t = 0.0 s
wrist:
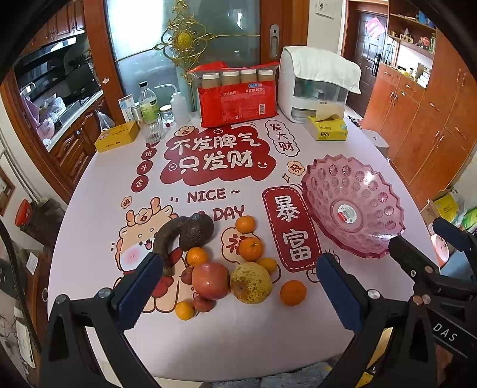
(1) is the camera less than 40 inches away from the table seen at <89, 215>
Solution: yes
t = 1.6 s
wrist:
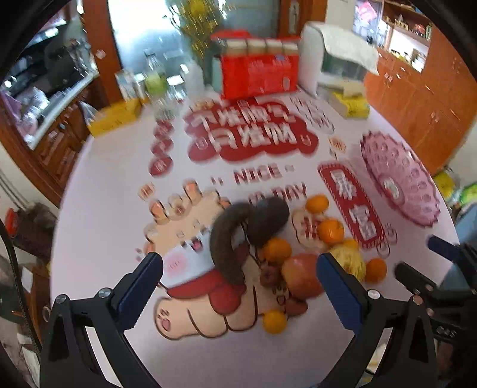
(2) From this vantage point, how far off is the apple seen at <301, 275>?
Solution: 8.0 inches
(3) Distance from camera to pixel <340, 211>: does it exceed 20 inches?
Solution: no
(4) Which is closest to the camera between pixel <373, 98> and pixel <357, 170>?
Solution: pixel <357, 170>
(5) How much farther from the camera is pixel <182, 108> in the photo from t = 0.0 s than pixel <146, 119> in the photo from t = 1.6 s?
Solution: 4.8 inches
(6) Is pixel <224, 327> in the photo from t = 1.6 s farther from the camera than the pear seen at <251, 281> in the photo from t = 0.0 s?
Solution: no
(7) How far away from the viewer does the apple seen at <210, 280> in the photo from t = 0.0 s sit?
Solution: 10.4 inches
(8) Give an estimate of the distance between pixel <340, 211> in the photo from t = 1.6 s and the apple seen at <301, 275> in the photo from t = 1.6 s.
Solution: 7.0 inches
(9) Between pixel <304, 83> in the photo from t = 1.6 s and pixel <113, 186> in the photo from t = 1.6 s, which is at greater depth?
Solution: pixel <304, 83> in the photo from t = 1.6 s
